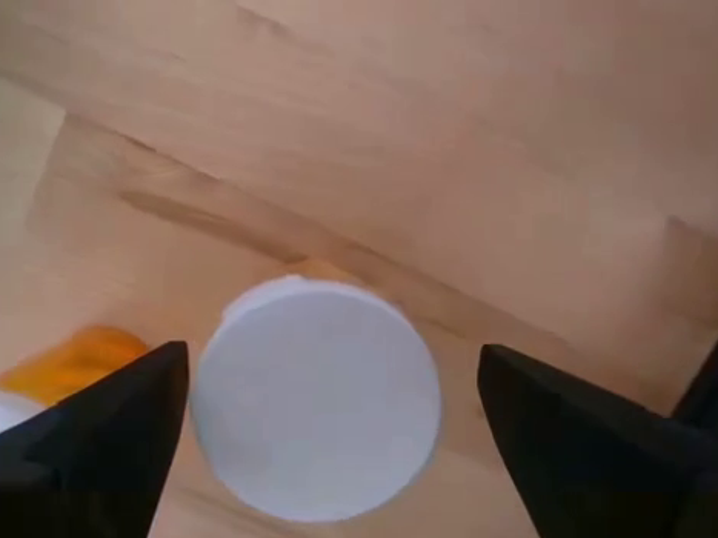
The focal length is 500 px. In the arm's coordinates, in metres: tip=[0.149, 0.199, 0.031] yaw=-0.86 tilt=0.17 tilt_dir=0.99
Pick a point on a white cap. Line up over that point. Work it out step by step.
White cap: at (315, 394)
Where the gripper would land: (340, 358)
Error right in the image ≈ -0.005 m
Error up in the image ≈ 0.000 m
Image right, in the arm's axes = (cos(yaw), sin(yaw)) = (cos(-0.86), sin(-0.86)) = (0.652, -0.758)
Image up, in the arm's axes = (-sin(yaw), cos(yaw)) = (0.758, 0.652)
Move = error right * image right + error up * image up = -0.005 * (0.652, -0.758) + 0.000 * (0.758, 0.652) = (-0.003, 0.004) m
New position = tip + move = (0.149, 0.199) + (-0.003, 0.004) = (0.146, 0.203) m
Length of the move = sqrt((-0.003)^2 + 0.004^2) = 0.005 m
Lined up before the move (within 0.02 m)? 0.005 < 0.02, so yes
